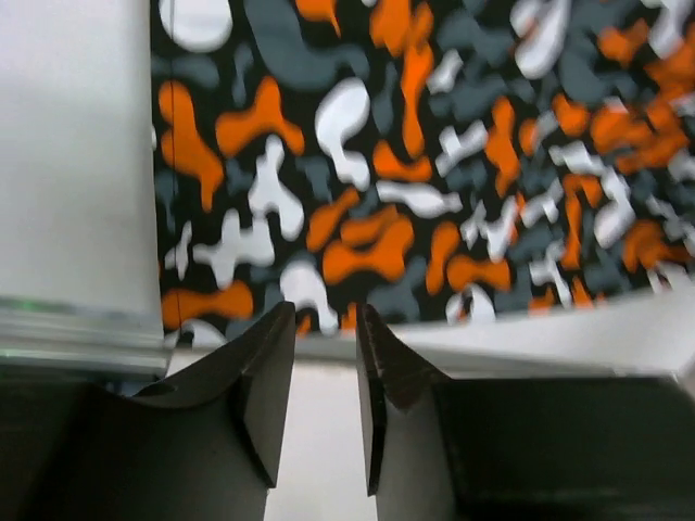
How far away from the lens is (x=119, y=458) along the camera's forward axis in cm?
4.0

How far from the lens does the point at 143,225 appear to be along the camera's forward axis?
0.838 feet

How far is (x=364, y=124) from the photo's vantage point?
262mm

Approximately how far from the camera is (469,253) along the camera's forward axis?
33.5cm

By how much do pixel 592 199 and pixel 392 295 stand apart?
0.627 feet

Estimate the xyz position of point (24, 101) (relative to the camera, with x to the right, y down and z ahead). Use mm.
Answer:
(-152, -79, 204)

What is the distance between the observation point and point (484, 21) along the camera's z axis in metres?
0.253

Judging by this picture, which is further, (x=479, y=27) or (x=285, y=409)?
(x=479, y=27)

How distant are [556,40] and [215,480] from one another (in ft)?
1.050

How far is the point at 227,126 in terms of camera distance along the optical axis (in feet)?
0.777

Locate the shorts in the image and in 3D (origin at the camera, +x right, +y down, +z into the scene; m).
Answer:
(434,164), at (0.065, -0.068, 0.291)

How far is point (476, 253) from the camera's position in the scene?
0.337 meters

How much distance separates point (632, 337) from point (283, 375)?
57.0 cm

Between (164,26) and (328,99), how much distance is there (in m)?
0.092

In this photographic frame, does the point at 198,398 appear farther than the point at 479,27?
No

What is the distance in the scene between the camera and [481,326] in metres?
0.418

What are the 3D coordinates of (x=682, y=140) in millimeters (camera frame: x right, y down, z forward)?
(286, -103, 351)

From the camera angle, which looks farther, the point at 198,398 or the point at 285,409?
the point at 285,409
